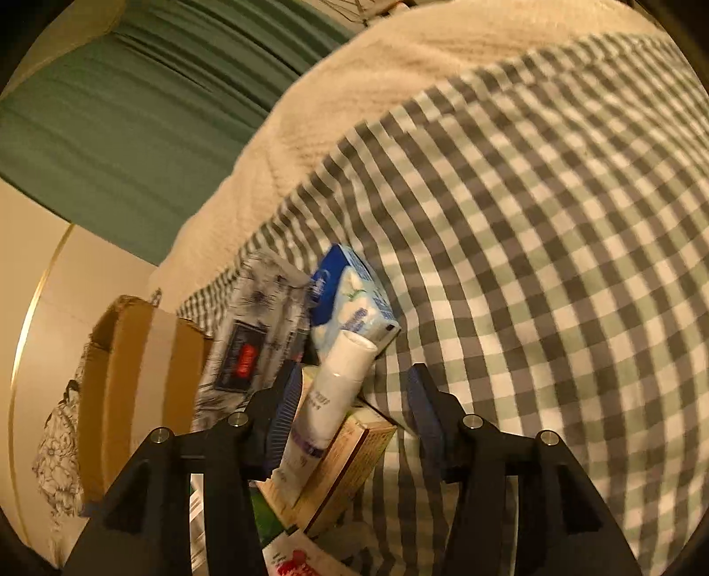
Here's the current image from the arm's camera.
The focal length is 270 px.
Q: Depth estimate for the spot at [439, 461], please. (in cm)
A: Maybe 6.2 cm.
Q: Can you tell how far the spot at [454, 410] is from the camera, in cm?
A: Depth: 7.6 cm.
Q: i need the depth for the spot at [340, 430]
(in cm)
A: I'd estimate 12.3 cm.
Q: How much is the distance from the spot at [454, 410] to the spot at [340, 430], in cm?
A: Roughly 6.8 cm in a straight line.
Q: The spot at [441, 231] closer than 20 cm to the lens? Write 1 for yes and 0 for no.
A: 1
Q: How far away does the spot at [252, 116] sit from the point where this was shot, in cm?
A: Looks like 168.7 cm.
